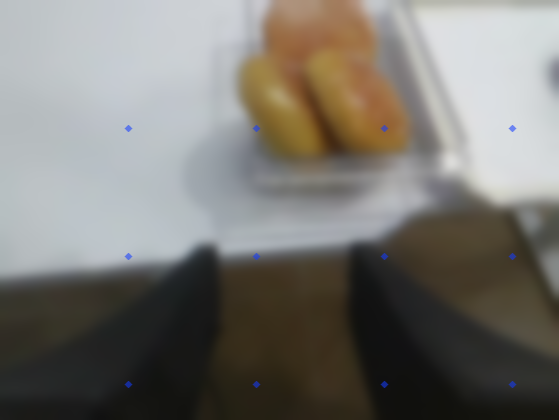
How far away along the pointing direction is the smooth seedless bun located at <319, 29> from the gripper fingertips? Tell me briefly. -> The smooth seedless bun located at <319, 29>: 26.7 cm.
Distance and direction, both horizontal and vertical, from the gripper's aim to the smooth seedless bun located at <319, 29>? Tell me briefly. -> 3.3 cm right and 6.4 cm up, roughly.
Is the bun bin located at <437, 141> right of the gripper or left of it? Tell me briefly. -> I'm going with right.
